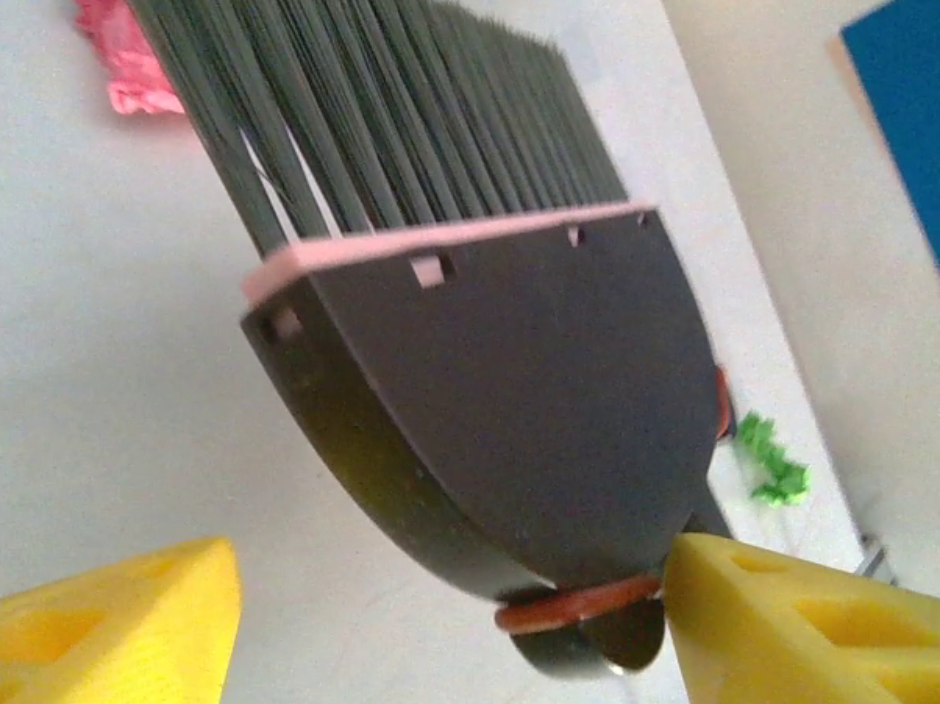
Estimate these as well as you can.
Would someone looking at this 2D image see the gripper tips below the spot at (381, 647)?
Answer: No.
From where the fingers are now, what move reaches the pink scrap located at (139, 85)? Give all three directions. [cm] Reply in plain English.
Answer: 10.3 centimetres left, 6.0 centimetres up and 14.8 centimetres forward from the fingertips.
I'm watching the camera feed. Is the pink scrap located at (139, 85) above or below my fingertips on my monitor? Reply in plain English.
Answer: The pink scrap located at (139, 85) appears above the fingertips in the picture.
